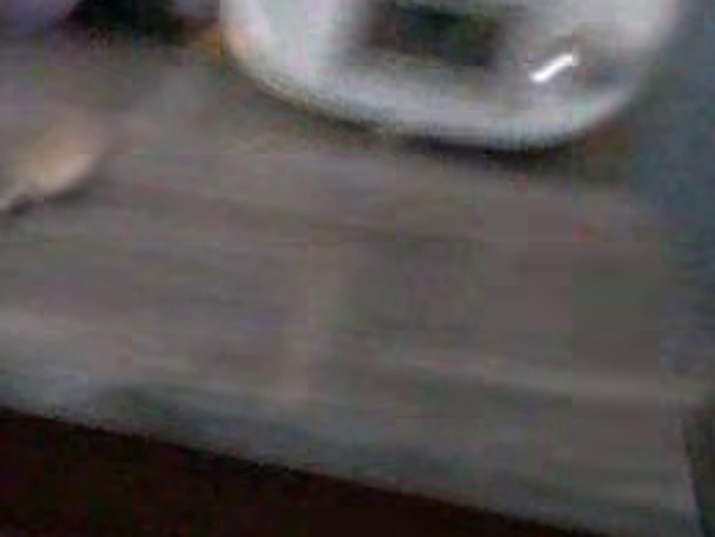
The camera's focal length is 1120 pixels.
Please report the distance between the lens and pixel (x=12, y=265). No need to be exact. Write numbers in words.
Forty-two centimetres.
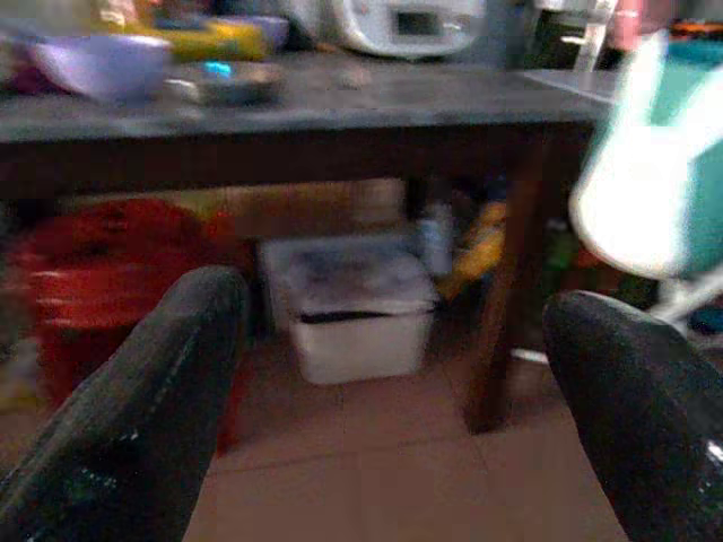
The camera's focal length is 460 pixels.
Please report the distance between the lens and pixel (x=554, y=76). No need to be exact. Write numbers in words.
Eighty-five centimetres.
